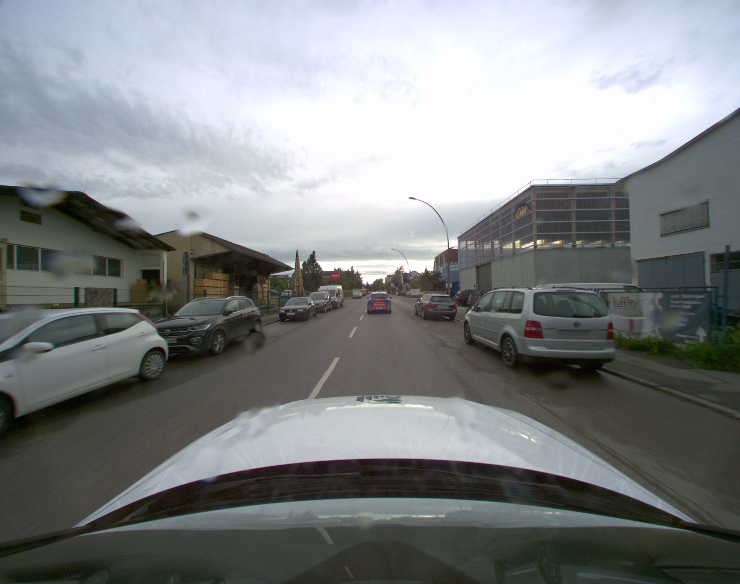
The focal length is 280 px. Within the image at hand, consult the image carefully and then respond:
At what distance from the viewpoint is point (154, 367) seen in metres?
5.40

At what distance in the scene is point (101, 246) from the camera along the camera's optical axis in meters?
17.7

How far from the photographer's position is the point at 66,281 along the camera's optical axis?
613 inches

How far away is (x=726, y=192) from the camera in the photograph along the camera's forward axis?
14.3m

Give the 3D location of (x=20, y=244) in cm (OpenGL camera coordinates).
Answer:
(-1753, 224, -1370)

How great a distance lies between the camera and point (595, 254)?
2896cm

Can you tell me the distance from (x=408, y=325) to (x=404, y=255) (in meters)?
43.4

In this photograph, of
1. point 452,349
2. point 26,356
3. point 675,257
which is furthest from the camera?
point 675,257

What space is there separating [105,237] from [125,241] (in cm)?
138

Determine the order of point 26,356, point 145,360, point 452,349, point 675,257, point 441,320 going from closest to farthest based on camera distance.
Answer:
point 26,356 < point 145,360 < point 452,349 < point 441,320 < point 675,257

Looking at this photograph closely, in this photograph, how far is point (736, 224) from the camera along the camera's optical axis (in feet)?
45.9

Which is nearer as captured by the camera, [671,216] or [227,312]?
[227,312]

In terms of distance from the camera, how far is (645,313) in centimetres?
678

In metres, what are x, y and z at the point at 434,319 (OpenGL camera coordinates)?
(3.19, -1.56, -14.93)

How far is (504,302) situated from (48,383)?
7566 mm

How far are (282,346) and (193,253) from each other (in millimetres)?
21523

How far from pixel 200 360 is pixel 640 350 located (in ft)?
35.4

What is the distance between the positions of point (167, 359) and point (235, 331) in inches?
103

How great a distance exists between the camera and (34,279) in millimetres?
14173

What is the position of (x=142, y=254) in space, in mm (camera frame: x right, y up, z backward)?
(-17086, 2606, -20309)

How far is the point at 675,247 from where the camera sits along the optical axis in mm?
16795

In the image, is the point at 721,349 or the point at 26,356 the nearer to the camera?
the point at 26,356

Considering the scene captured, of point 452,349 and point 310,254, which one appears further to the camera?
point 310,254
